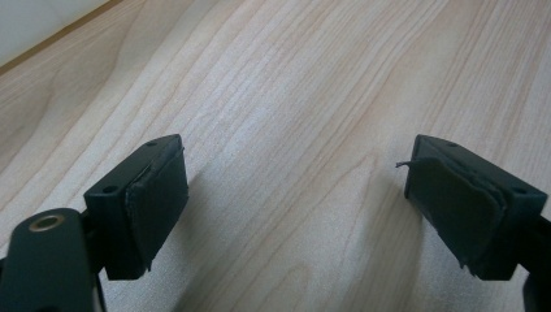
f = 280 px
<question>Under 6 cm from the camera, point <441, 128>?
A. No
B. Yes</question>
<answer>A</answer>
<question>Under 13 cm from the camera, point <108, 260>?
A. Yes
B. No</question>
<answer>A</answer>
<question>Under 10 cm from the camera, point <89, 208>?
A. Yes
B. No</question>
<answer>A</answer>
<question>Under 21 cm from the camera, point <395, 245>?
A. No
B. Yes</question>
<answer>B</answer>
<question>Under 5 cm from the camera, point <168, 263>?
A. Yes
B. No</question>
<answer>B</answer>
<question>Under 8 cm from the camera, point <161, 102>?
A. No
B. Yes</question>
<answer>A</answer>
